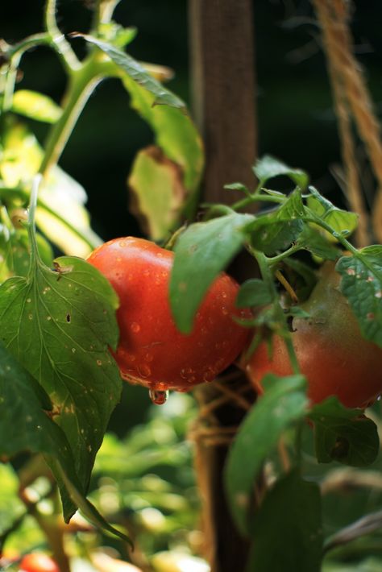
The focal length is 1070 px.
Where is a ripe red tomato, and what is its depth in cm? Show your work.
Location: (155, 321)
Edge pixels: (104, 245), (213, 379)
Apparent span = sqrt((213 - 104)^2 + (379 - 245)^2) = 173 px
Actual span: about 7.1 cm
Depth = focal length * actual span / apparent span = 1070 * 7.1 / 173 = 43.9 cm
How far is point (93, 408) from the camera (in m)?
0.44
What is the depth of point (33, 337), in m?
0.44
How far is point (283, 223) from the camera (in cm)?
40.5
